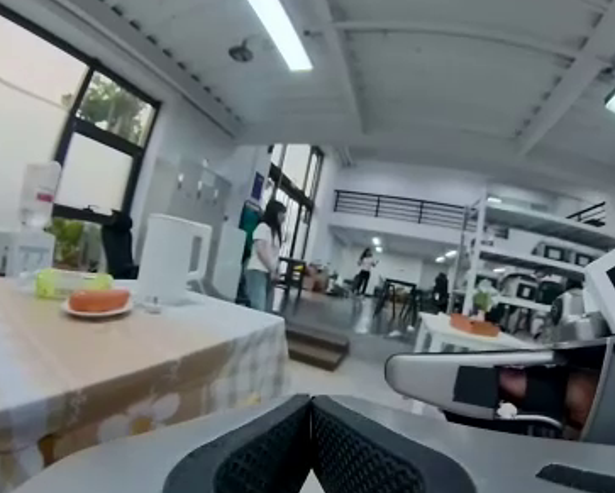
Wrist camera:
[request] I need to know: is the point at (327, 336) over 6 feet from the camera?
[reply] Yes.
[request] I need to know: is the point at (163, 360) over 0.5 feet from the camera?
[reply] Yes.
[request] I need to know: is the point at (463, 161) over 17 feet from the camera?
[reply] No.
[request] I need to know: is the point at (116, 231) over 10 feet from the camera?
[reply] No.
[request] I need to know: is the point at (398, 187) over 30 feet from the camera?
[reply] No.
